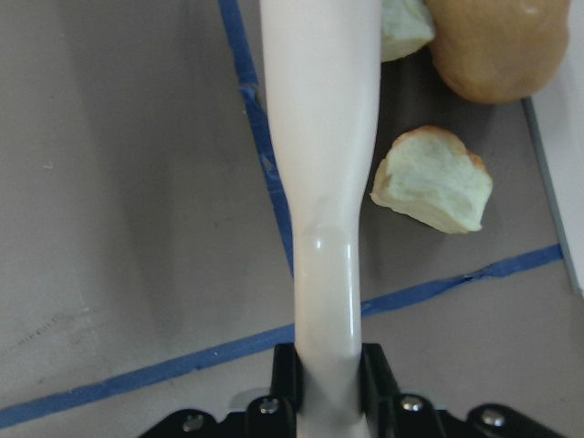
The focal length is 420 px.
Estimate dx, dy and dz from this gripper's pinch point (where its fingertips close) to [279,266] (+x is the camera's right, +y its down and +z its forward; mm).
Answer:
(-21, -32, 71)

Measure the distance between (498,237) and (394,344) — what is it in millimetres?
86

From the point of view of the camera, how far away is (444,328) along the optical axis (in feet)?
0.803

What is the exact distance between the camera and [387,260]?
0.239 meters

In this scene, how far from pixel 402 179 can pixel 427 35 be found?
69 mm

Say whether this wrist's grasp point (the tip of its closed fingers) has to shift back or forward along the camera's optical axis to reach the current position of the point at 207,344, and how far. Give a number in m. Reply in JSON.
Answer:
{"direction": "forward", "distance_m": 0.069}

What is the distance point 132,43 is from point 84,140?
56mm

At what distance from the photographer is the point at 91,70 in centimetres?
21.5

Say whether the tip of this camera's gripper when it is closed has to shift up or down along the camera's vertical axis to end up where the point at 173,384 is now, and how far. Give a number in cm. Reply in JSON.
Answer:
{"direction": "down", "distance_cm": 3.1}

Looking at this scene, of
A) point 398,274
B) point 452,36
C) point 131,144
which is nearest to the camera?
point 452,36

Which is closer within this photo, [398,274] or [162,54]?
[162,54]

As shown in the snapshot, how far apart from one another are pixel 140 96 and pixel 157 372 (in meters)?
0.146

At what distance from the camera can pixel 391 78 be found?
0.233m

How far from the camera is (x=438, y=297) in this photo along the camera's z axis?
0.243m

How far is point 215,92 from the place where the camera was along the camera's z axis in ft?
0.729

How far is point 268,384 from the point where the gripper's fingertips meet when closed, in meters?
0.086

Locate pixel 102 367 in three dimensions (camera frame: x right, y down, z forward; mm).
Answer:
(-102, 78, 224)

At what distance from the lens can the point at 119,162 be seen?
0.219 meters

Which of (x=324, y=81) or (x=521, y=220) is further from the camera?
(x=521, y=220)

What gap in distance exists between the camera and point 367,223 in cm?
23.6

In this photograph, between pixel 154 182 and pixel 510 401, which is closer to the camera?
pixel 154 182

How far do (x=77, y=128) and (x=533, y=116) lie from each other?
250 mm

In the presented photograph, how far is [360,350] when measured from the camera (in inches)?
5.77

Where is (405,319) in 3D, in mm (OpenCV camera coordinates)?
(63, 57, 242)

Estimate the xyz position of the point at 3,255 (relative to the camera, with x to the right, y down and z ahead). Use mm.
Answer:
(-149, 18, 215)

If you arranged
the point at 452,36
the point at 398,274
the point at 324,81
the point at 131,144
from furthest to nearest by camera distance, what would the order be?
the point at 398,274, the point at 131,144, the point at 452,36, the point at 324,81

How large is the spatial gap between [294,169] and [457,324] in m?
0.158
